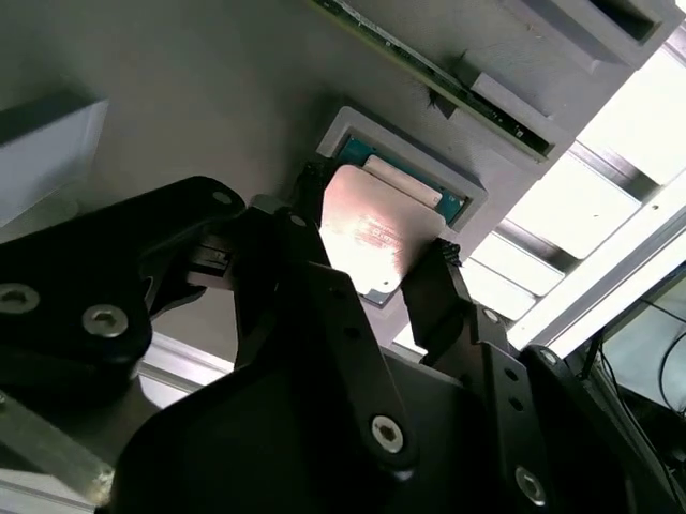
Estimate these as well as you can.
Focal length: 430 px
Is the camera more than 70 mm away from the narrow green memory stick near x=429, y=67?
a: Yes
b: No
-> a
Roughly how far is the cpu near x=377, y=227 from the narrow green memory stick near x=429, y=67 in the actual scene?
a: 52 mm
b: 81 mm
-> a
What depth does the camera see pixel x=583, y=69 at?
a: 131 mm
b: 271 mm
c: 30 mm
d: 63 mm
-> a
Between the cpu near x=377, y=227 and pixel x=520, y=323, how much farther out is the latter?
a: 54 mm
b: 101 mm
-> a
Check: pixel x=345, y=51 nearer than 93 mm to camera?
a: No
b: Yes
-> a
